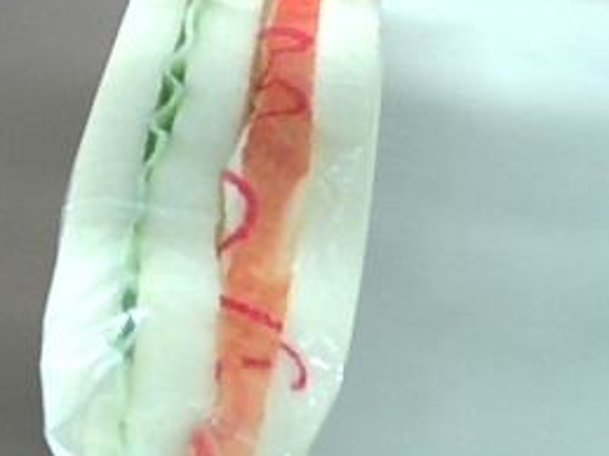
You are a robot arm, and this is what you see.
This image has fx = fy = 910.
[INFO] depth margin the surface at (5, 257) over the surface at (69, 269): 159 mm
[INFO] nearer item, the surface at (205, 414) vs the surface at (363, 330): The surface at (205, 414)
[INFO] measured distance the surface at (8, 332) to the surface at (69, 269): 180 mm
